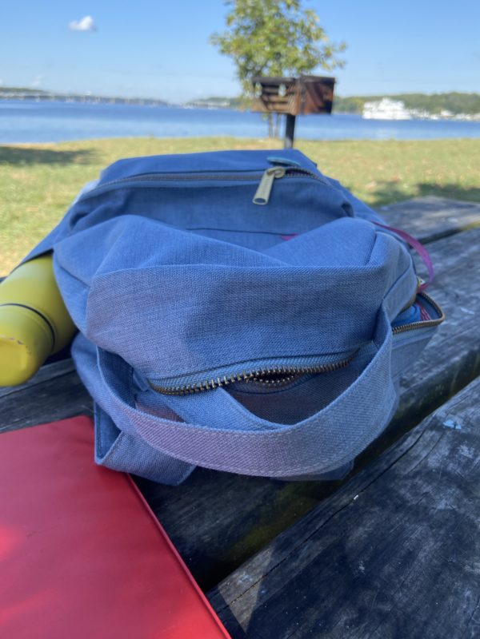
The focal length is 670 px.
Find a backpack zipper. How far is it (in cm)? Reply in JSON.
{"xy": [286, 371], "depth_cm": 46.0}
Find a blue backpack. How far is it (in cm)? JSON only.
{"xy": [237, 316], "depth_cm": 45.2}
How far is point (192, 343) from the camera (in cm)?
44.6
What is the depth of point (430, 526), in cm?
47.0
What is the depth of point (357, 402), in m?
0.426
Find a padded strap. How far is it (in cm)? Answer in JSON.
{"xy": [256, 433], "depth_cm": 40.5}
